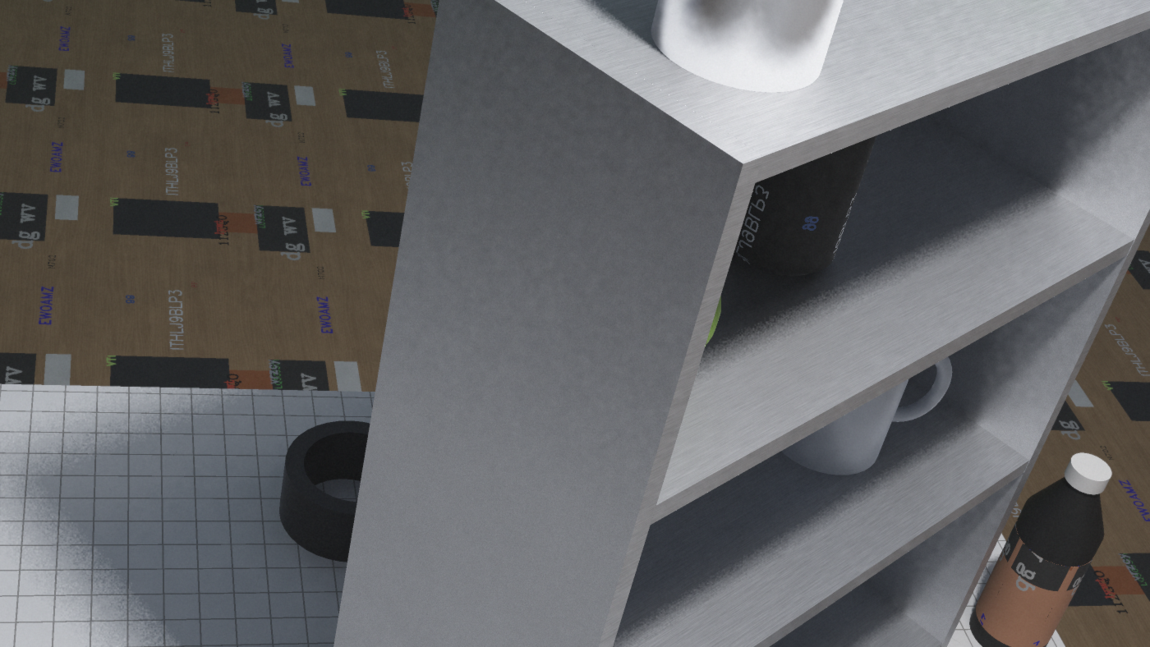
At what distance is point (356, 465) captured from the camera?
1279mm

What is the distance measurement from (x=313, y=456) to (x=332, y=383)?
3.656 feet

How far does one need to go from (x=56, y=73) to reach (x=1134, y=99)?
225.4 centimetres

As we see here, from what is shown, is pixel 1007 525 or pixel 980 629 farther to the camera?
pixel 1007 525

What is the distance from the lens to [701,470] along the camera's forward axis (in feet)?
2.546

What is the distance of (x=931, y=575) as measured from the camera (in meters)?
1.241

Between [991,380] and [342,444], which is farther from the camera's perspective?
[342,444]

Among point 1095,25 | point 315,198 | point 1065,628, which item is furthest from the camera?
point 315,198

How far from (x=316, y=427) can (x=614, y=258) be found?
23.73 inches

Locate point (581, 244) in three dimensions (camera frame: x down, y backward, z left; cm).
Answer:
(-3.4, -71.2, -0.3)

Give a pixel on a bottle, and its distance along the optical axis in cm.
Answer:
(1043, 559), 121.1 cm

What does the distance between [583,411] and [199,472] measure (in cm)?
59.5

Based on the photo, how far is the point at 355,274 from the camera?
257.3 centimetres

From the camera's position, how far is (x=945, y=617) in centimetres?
124.3

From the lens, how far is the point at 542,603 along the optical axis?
812 mm

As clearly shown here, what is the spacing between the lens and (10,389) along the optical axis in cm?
129.3

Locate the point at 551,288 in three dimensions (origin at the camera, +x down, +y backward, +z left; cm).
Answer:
(-1.5, -73.5, 1.0)

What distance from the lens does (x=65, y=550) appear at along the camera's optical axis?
1.172 m
